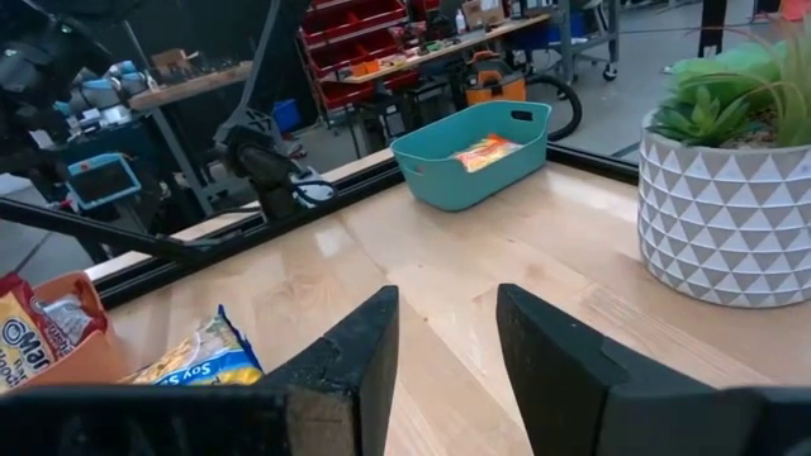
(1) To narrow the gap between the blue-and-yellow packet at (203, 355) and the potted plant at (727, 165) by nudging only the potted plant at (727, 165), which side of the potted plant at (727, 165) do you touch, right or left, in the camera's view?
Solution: right
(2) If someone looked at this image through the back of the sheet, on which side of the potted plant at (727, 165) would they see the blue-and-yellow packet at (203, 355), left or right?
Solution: right
